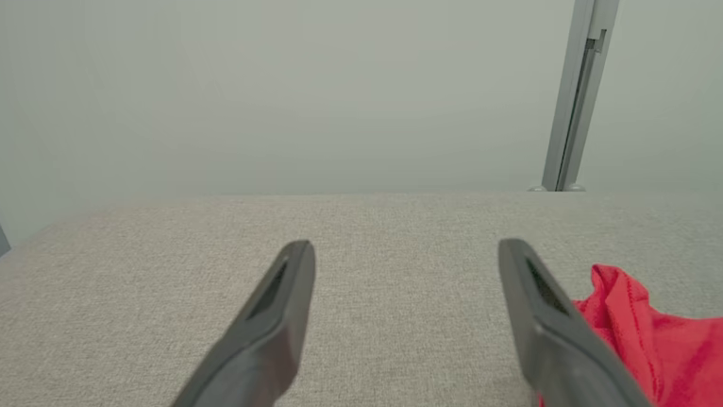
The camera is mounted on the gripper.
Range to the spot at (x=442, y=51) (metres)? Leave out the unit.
0.709
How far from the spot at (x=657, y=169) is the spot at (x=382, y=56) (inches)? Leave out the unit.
21.0
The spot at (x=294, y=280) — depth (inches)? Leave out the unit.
3.4
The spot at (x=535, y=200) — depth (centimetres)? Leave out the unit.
45.6
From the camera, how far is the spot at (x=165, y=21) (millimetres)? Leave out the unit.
706
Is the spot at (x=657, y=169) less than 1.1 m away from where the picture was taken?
yes
